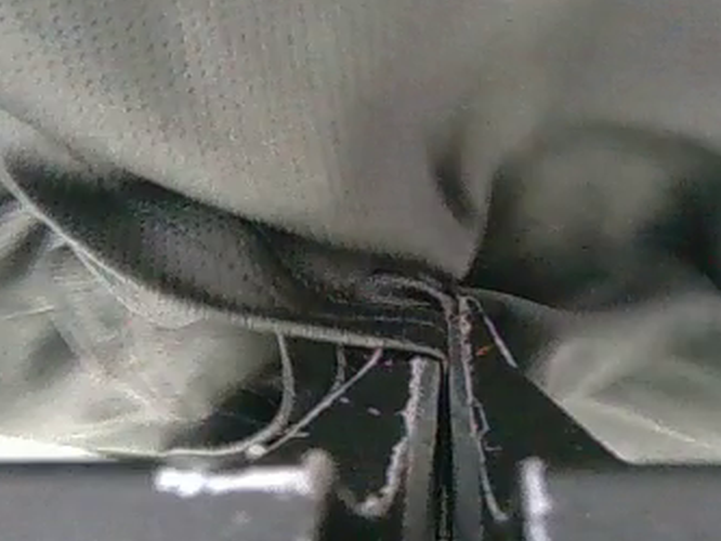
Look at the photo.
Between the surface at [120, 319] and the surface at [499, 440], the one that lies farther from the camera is the surface at [120, 319].
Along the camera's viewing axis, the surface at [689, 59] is 14 centimetres out.
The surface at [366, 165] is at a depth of 13 centimetres.
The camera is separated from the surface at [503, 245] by 15 centimetres.
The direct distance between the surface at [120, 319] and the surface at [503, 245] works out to 8 centimetres.
